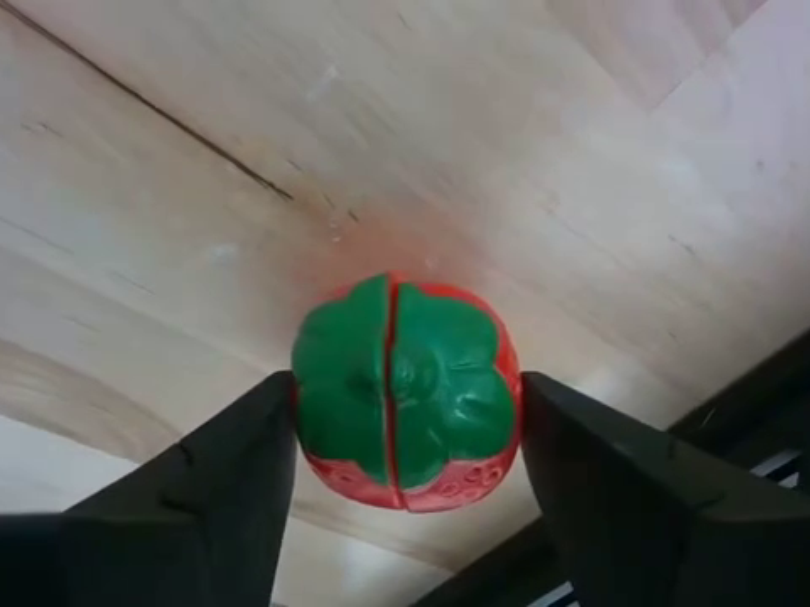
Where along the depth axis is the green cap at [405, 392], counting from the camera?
Around 0.090 metres.
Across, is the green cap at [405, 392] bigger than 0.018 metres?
Yep.
